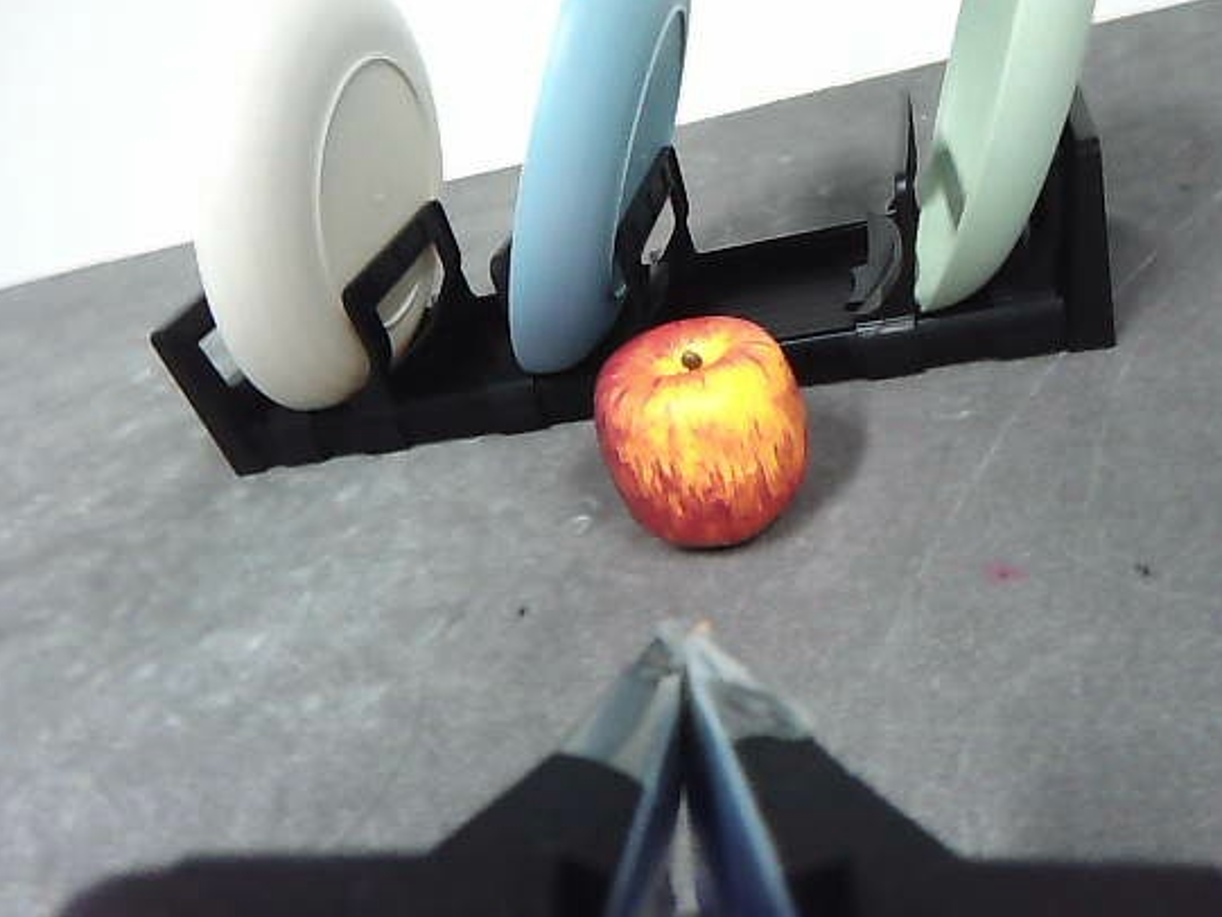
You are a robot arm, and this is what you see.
I'd like to know the width of the apple at <701, 425>.
0.067m
the depth at the blue plate at <615, 59>?
0.348m
